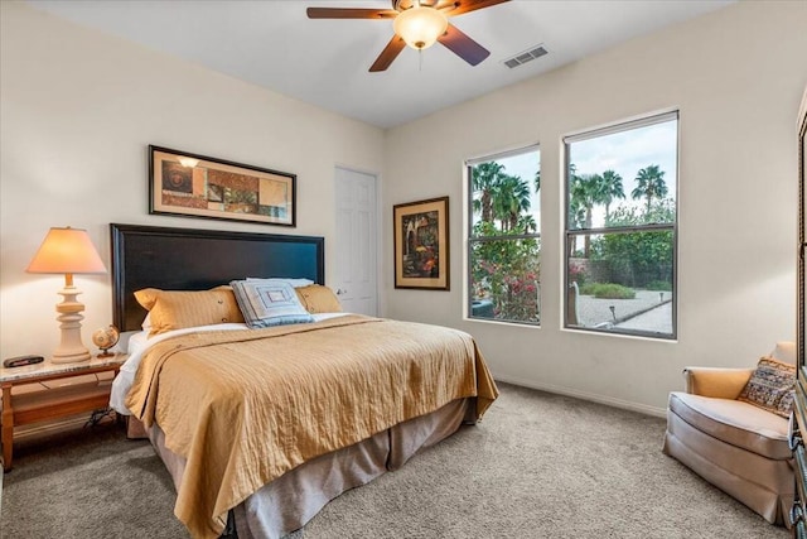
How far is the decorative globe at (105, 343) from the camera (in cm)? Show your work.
Edge pixels: (108, 325), (108, 356)
Real size ≈ 21.5 cm
Size in the image = 356 − 325 = 31 px
Focal length ≈ 380 px
Depth = focal length × real size / size in the image = 380 × 21.5 / 31 = 263.5 cm
